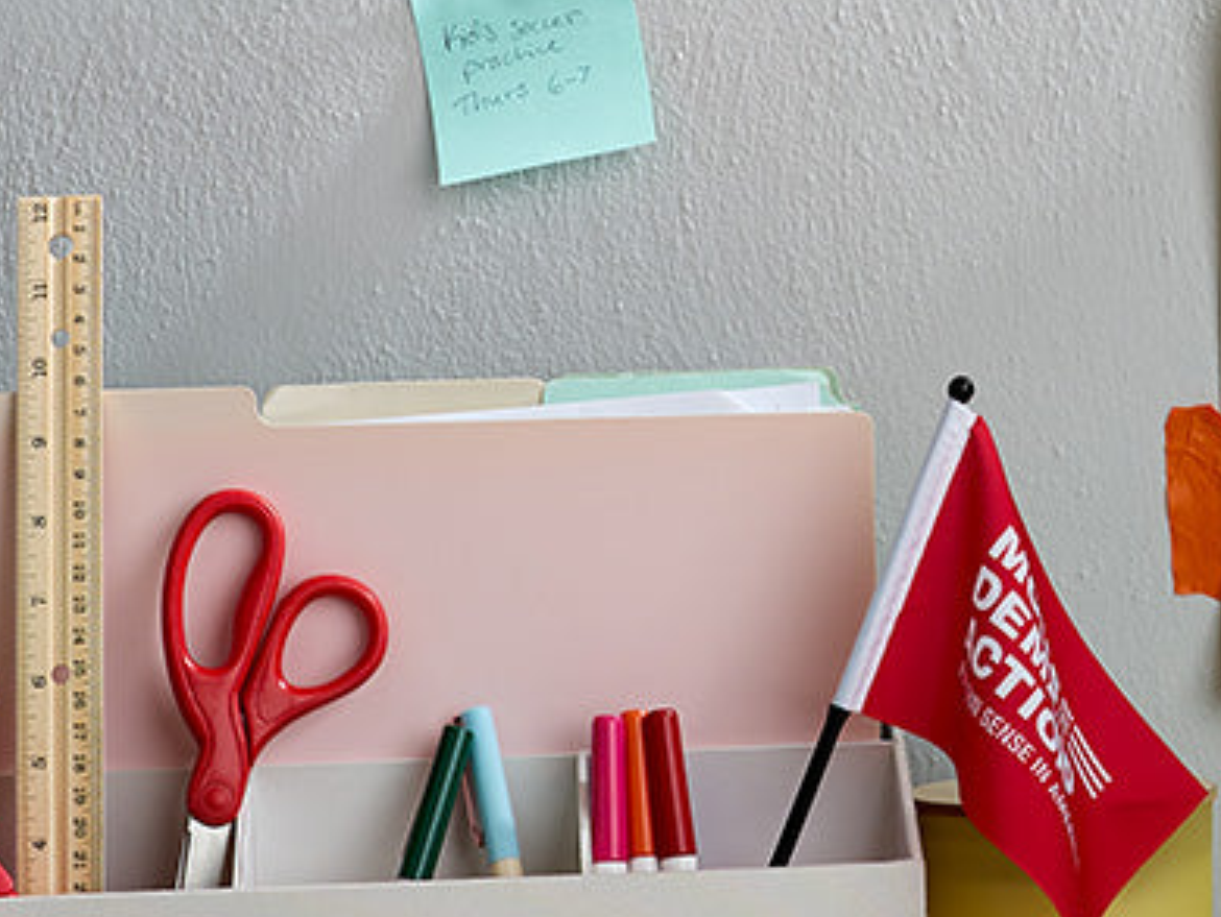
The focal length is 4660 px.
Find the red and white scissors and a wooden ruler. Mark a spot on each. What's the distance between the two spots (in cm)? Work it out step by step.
Red and white scissors: pixel (248, 677), depth ≈ 141.4 cm
Wooden ruler: pixel (54, 549), depth ≈ 141.8 cm
Offset across the image ≈ 7.1 cm
Depth offset = 141.8 - 141.4 = 0.4 cm
Total distance = sqrt(offset across the image^2 + depth offset^2) = sqrt(7.1^2 + 0.4^2) = 7.1 cm
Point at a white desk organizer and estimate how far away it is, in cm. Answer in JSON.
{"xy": [327, 824], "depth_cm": 142.9}
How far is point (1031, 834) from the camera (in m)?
1.408
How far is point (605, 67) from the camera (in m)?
1.541
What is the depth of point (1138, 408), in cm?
155.0
